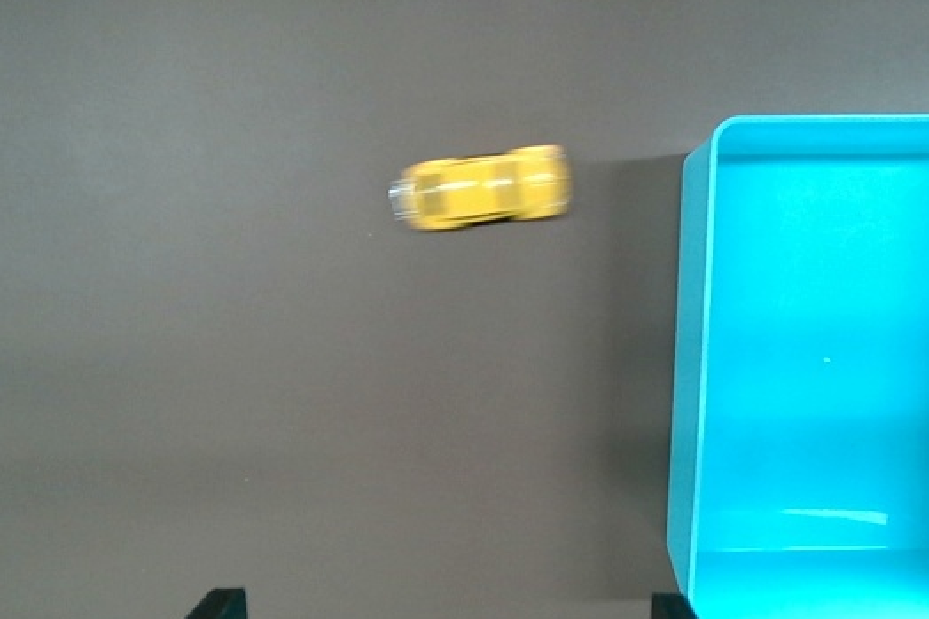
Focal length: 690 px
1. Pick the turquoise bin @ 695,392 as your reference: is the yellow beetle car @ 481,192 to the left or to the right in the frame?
Left.
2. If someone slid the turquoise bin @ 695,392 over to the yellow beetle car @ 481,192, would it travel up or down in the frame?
Up.
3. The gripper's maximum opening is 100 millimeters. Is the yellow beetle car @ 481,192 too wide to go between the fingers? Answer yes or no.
No.
